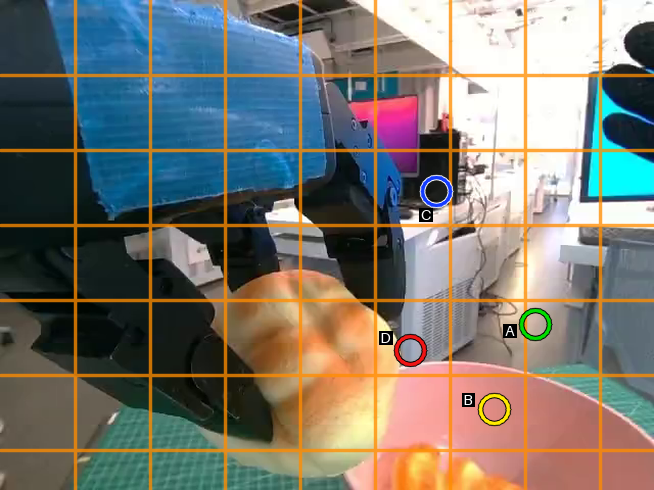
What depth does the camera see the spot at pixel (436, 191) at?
1.87 m
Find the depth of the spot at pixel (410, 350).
1.55 m
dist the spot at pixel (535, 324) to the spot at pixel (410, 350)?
1.11 m
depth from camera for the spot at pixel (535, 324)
2.25 m
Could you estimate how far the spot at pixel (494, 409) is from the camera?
0.33 m
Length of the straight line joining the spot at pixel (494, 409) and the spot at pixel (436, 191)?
1.63 m
